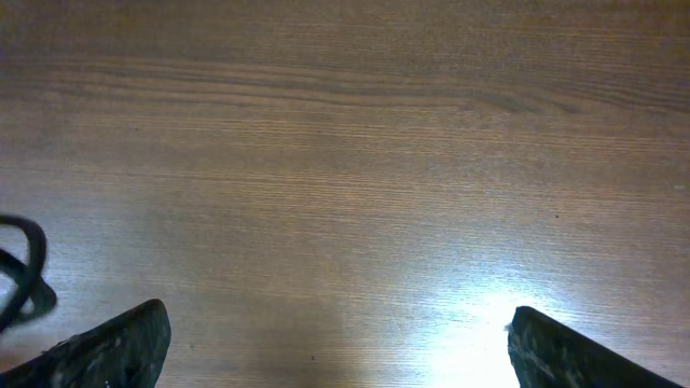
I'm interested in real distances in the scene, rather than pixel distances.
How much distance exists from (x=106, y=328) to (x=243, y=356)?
29.7cm

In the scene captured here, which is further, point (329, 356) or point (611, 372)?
point (329, 356)

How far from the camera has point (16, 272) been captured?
0.335 meters

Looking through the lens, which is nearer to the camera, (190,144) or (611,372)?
(611,372)

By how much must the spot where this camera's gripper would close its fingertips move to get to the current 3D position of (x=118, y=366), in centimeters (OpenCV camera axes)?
(-4.8, 0.3, -2.0)

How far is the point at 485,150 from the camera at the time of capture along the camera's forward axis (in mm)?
313

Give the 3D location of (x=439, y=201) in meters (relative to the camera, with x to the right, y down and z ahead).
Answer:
(0.088, 0.007, 0.318)

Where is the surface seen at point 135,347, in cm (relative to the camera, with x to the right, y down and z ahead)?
(-4.7, 3.5, 7.9)

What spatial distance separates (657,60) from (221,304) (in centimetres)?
44.9

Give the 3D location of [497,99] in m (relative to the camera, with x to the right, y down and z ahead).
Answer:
(0.138, -0.083, 0.309)

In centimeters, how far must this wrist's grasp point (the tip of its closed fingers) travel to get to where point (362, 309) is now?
24.7

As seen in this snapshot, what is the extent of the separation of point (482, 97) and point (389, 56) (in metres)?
0.090

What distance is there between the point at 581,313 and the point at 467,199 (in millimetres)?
152

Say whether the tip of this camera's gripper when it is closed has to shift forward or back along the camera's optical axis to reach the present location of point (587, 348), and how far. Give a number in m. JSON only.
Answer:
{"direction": "back", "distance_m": 0.026}

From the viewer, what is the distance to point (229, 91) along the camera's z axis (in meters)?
0.315

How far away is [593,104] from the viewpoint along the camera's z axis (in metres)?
0.306

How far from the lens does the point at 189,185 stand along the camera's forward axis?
0.324 metres

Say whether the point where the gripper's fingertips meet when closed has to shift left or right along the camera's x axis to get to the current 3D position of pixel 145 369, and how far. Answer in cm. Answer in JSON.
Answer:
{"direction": "left", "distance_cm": 4.7}

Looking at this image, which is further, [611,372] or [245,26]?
[245,26]

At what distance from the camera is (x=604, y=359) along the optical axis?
2.53 inches

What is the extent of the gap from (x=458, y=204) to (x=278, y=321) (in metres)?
0.201

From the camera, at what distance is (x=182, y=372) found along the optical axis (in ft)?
1.115

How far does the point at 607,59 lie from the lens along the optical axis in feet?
0.995

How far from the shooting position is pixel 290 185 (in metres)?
0.321

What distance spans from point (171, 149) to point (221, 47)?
10.3 centimetres
